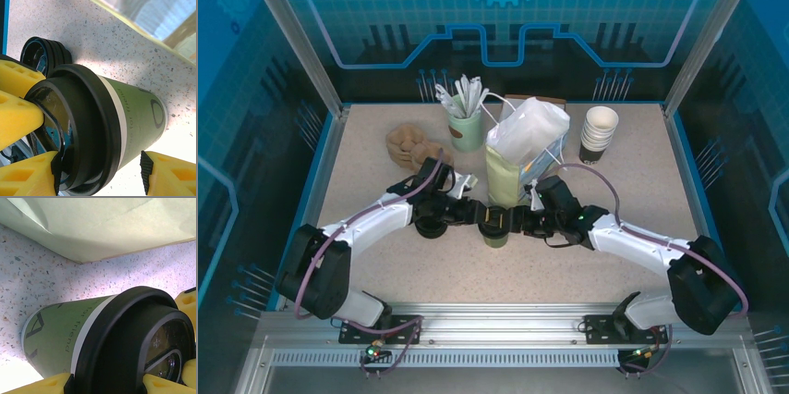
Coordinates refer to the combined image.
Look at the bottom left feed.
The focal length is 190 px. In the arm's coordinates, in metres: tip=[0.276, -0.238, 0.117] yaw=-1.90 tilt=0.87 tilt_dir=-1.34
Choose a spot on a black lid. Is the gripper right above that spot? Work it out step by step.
Black lid: pixel (136, 357)
Where the gripper would land: (104, 383)
Error right in the picture ≈ -0.001 m
Error up in the picture ≈ 0.018 m
Picture right, in the arm's axes = (cos(yaw), sin(yaw)) = (cos(-1.90), sin(-1.90)) = (-0.323, -0.946)
Picture up, in the arm's axes = (-sin(yaw), cos(yaw)) = (0.946, -0.323)
Move = error right × picture right + error up × picture up = -0.001 × (-0.323, -0.946) + 0.018 × (0.946, -0.323) = (0.017, -0.005) m
Goal = tip + move = (0.276, -0.238) + (0.017, -0.005) = (0.293, -0.243) m
Distance to move = √(0.017² + (-0.005)²) = 0.018 m
Lined up (within 0.02 m)? 0.018 < 0.02, so yes
